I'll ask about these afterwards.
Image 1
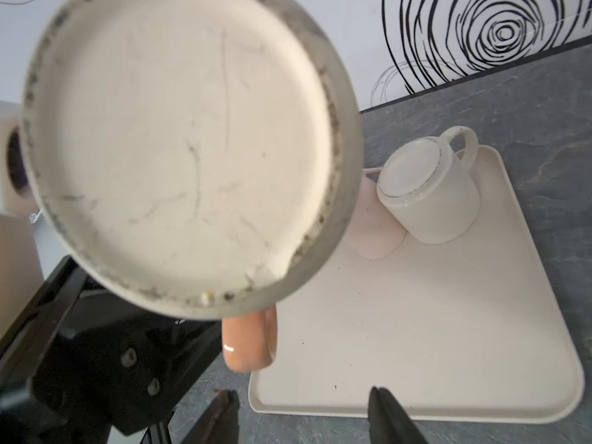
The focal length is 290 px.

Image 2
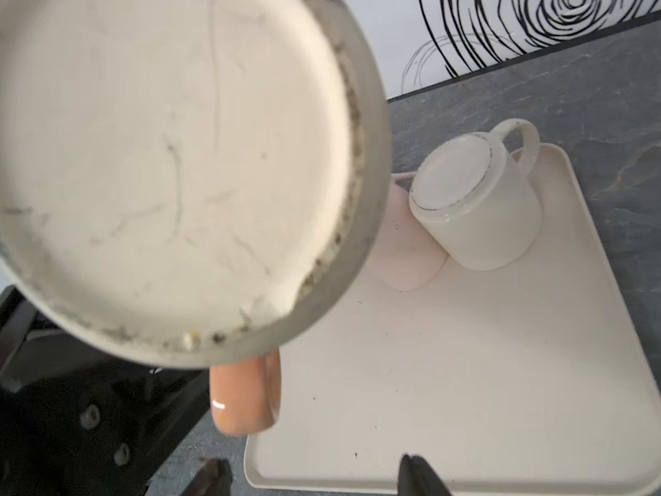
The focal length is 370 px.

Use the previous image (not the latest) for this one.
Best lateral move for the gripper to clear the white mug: left.
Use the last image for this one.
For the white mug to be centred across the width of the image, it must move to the left.
